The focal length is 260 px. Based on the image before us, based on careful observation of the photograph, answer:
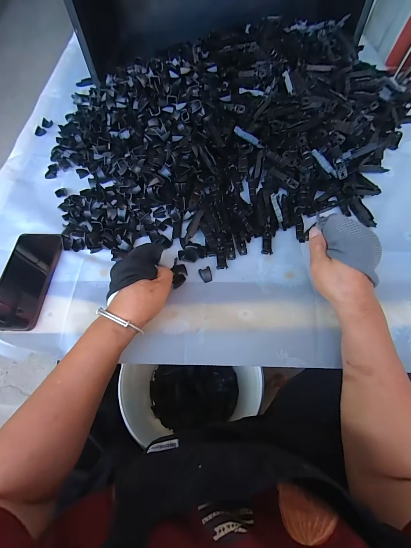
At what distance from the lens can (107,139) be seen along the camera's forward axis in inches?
19.87

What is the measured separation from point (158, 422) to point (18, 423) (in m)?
0.50

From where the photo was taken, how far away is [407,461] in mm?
268

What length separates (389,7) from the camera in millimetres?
739

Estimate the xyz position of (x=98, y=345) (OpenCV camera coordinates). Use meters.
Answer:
(-0.118, 0.080, 0.288)

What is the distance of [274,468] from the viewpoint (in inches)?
8.87

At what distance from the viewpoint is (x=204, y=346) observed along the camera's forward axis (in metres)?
0.34

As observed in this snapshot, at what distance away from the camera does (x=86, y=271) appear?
0.42 m

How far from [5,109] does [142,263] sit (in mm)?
1662

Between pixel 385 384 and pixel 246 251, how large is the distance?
9.81 inches

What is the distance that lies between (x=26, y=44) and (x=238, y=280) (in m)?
2.13

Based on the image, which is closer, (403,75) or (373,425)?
(373,425)

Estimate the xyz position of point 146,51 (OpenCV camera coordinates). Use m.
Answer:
(-0.154, -0.583, 0.680)

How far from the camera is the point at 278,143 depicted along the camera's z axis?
481 millimetres

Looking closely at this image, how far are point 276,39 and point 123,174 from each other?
442 millimetres

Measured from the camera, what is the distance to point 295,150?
1.492 feet

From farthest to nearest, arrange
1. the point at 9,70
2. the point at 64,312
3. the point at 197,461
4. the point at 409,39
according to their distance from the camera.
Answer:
1. the point at 9,70
2. the point at 409,39
3. the point at 64,312
4. the point at 197,461

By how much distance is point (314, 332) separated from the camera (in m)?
0.35

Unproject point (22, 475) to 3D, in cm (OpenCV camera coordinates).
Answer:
(-16.5, 18.1, 23.4)

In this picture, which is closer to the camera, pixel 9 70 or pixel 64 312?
pixel 64 312

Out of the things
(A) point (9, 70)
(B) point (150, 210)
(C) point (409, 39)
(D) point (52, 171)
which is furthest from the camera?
(A) point (9, 70)

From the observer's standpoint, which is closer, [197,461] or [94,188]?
[197,461]

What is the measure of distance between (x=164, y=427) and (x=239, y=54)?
35.54 inches
